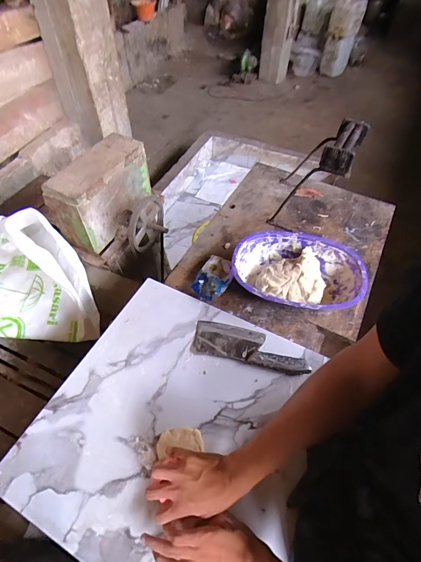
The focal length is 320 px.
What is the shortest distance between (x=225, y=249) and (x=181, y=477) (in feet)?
1.853

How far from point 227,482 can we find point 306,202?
81.2cm

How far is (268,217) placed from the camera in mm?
978

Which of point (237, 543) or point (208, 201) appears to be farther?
point (208, 201)

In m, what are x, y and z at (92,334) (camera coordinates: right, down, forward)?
(-0.375, 0.170, 1.030)

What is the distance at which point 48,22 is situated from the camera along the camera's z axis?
4.774ft

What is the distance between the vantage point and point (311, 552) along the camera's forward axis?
454mm

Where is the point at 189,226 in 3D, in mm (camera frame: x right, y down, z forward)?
(-140, -367, 2150)

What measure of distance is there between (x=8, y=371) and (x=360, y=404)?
1.112 metres

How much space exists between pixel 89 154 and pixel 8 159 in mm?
843

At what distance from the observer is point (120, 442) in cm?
59.6

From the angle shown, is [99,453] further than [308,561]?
Yes

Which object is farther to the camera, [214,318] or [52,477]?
[214,318]

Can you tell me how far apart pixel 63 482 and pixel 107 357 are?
0.751 feet

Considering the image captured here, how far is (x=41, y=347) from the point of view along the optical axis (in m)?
1.131

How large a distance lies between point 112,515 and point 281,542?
0.273m

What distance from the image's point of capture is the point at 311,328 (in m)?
0.749

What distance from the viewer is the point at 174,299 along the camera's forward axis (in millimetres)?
776

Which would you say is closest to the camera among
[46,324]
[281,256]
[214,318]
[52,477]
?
[52,477]

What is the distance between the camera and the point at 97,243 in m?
1.082

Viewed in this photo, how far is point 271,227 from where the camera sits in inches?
37.31

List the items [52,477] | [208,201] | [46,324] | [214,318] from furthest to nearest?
[208,201] → [46,324] → [214,318] → [52,477]

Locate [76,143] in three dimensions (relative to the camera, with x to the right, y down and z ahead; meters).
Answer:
(-0.774, -0.794, 1.869)
